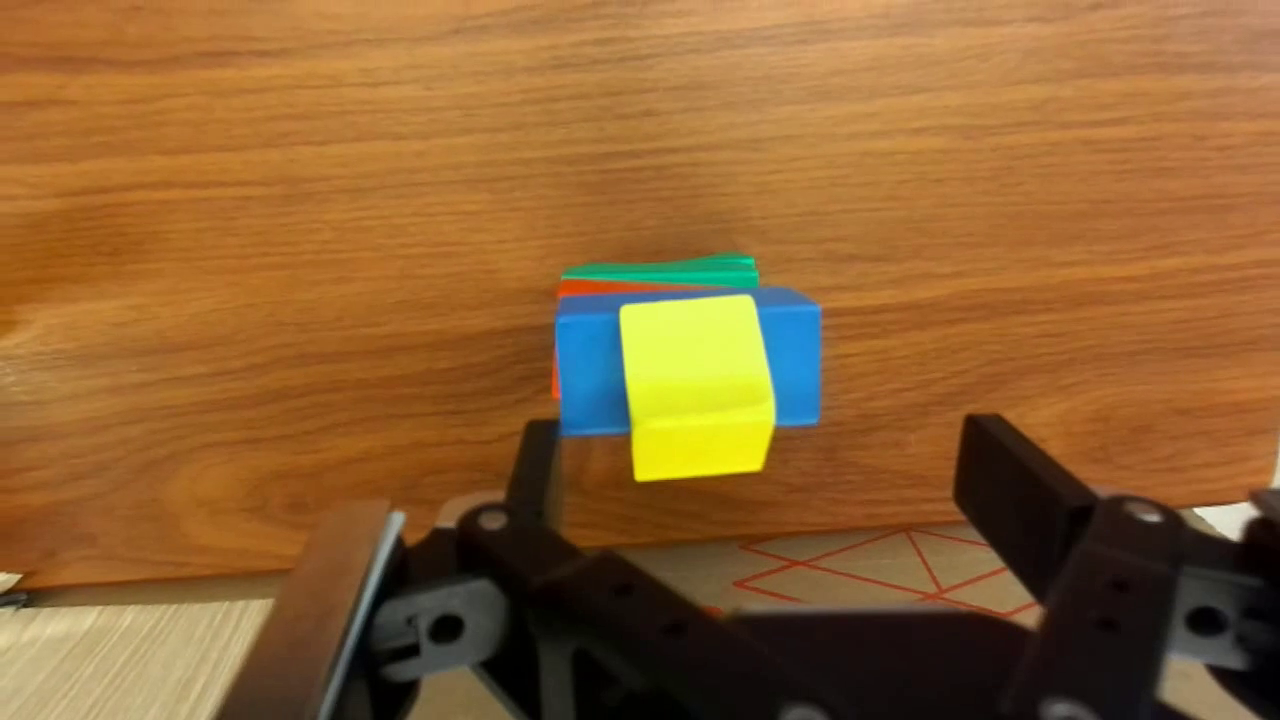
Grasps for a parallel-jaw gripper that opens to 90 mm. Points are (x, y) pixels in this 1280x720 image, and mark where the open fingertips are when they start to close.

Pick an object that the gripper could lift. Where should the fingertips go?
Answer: [[679, 244], [688, 493]]

